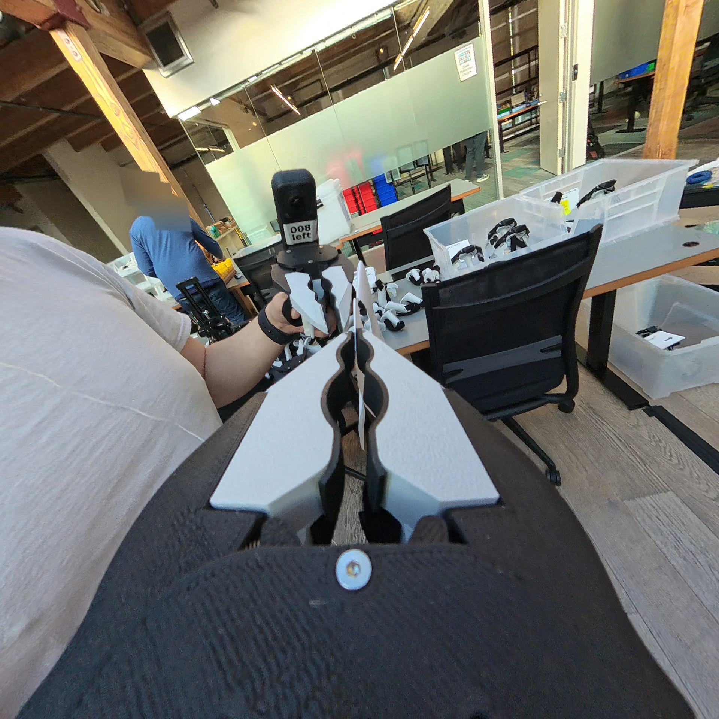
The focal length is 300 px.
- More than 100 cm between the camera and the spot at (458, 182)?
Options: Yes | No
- Yes
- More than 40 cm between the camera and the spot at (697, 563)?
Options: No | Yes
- Yes
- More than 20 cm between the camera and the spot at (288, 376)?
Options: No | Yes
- No
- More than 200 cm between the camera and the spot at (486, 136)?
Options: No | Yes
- Yes
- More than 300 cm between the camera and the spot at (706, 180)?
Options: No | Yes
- No
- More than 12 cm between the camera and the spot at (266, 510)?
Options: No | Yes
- No
